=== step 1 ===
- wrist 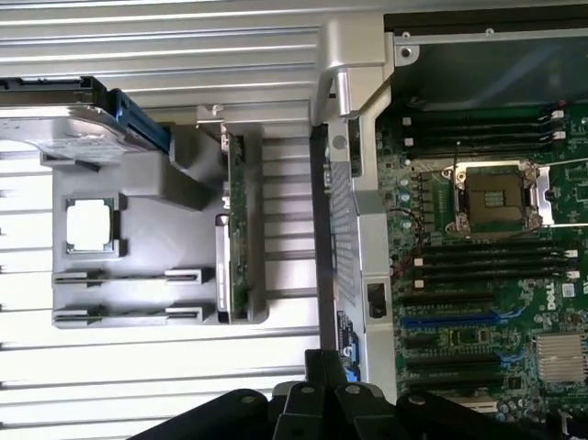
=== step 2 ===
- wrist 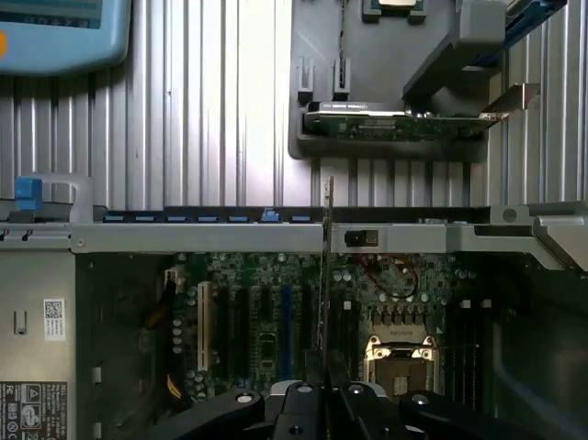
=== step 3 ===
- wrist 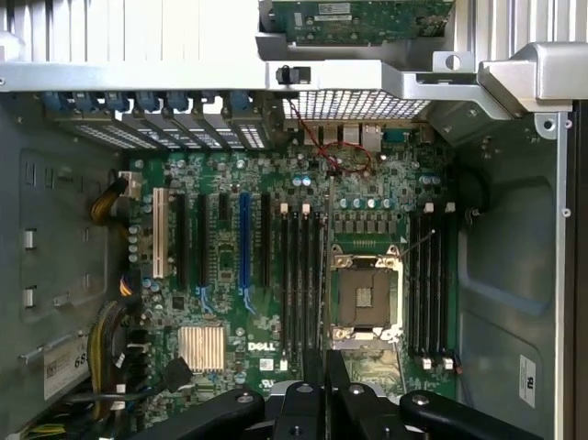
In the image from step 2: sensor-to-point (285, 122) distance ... 38 cm
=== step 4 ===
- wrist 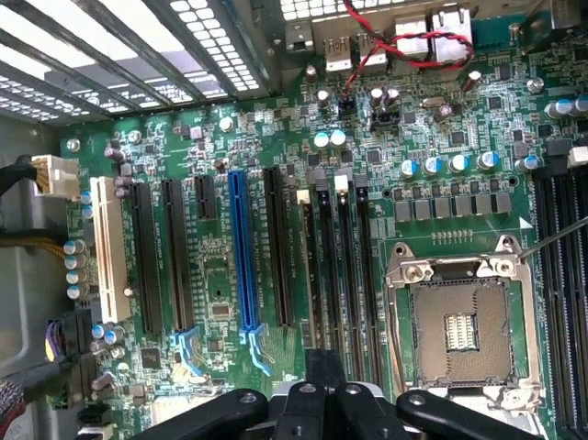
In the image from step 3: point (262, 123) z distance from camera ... 26 cm
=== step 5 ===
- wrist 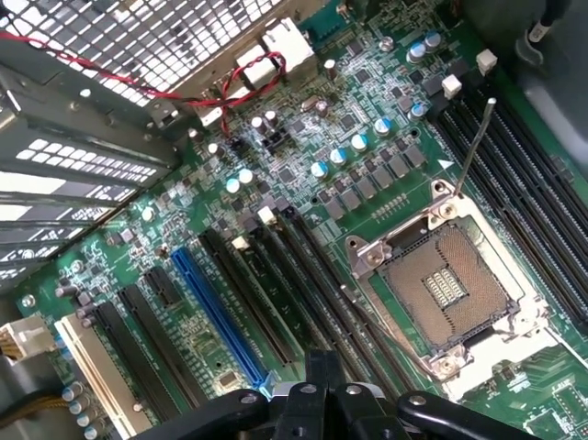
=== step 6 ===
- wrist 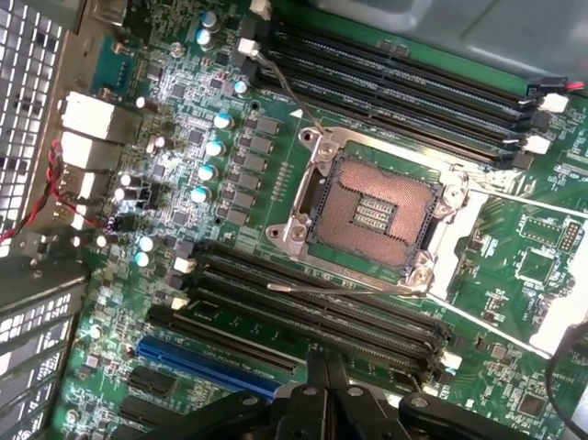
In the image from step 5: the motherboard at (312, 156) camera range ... 21 cm
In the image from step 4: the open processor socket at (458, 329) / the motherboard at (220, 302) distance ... 14 cm
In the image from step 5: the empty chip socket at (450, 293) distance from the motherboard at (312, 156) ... 11 cm
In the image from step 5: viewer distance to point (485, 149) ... 19 cm
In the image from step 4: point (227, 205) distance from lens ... 22 cm
